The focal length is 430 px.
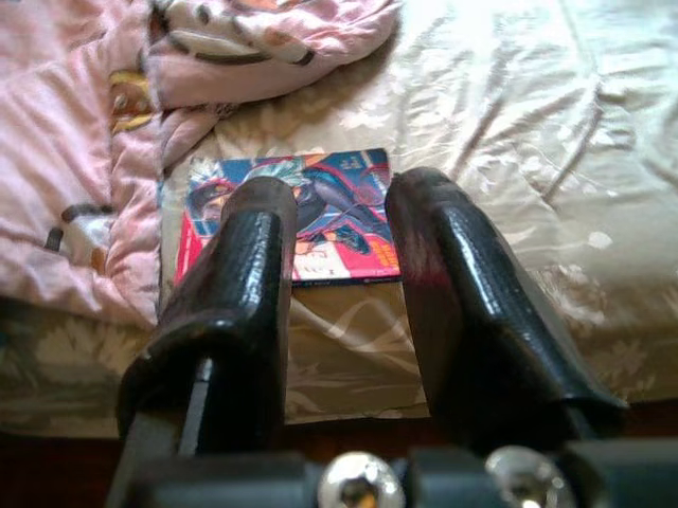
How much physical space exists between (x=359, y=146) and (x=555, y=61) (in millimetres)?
315

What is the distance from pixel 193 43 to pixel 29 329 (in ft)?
1.07

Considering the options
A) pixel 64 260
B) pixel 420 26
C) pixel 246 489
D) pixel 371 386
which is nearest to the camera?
pixel 246 489

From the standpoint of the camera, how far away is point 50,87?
0.43 m

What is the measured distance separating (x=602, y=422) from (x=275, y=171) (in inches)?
15.88

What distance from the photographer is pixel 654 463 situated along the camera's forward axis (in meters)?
0.06

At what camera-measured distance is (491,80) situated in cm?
53.9

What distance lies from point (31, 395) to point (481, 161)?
533 mm

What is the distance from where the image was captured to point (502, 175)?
0.46m

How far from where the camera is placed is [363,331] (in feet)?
1.27

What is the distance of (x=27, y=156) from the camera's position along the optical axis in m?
0.37

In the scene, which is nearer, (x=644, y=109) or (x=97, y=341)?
(x=97, y=341)

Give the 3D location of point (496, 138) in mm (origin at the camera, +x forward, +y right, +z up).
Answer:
(488, 186, 128)

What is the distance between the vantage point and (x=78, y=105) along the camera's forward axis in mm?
426

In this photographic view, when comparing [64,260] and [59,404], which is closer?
[64,260]

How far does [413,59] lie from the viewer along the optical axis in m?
0.56

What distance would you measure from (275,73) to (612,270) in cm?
40.7

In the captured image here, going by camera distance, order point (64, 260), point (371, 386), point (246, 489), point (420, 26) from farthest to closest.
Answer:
point (420, 26), point (371, 386), point (64, 260), point (246, 489)

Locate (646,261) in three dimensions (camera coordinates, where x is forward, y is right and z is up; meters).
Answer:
(0.413, 0.307, -0.013)

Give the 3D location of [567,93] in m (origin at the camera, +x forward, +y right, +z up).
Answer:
(0.527, 0.292, 0.195)

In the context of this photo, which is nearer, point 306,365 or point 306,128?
point 306,365

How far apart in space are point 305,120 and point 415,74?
165 millimetres

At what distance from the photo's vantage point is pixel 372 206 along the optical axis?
42.1 cm
